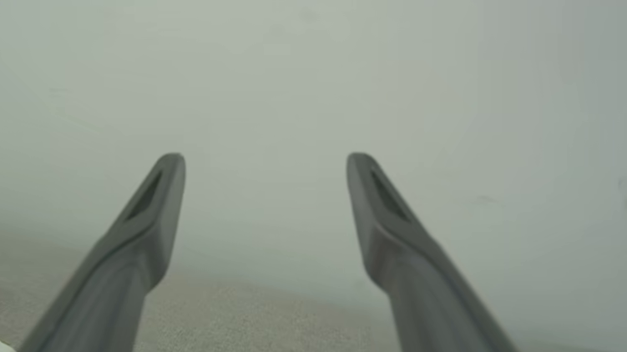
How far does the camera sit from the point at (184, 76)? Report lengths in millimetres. Looks like 562 millimetres.
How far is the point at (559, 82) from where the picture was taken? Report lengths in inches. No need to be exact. It's about 20 inches away.
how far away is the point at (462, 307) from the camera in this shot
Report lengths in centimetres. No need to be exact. 7 centimetres from the camera.
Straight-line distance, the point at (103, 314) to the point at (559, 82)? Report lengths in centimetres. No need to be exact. It comes to 58 centimetres.
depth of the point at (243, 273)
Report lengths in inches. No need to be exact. Roughly 26 inches from the viewpoint.
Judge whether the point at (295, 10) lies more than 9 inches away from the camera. Yes
